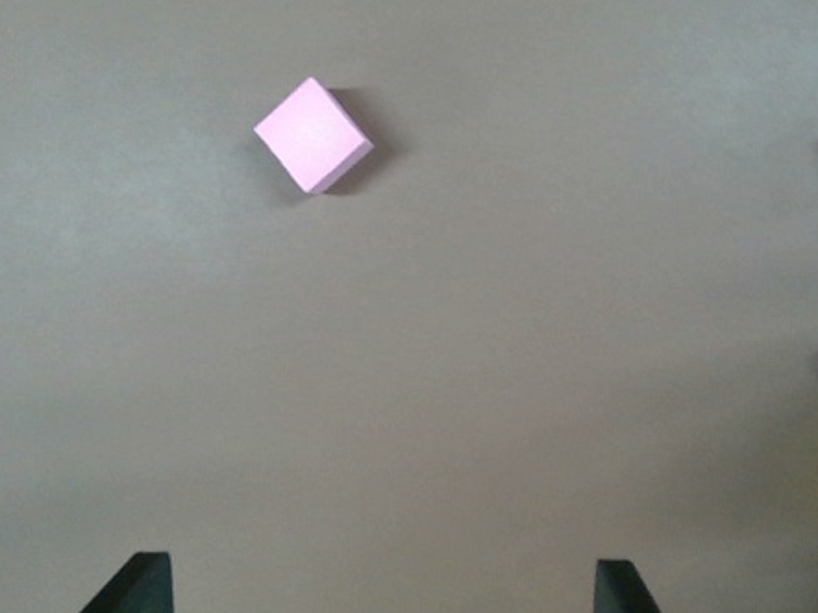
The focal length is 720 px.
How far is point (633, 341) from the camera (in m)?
0.609
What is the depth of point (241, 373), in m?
0.633
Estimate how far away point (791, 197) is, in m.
0.582
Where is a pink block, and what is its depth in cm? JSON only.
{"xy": [309, 132], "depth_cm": 53.6}
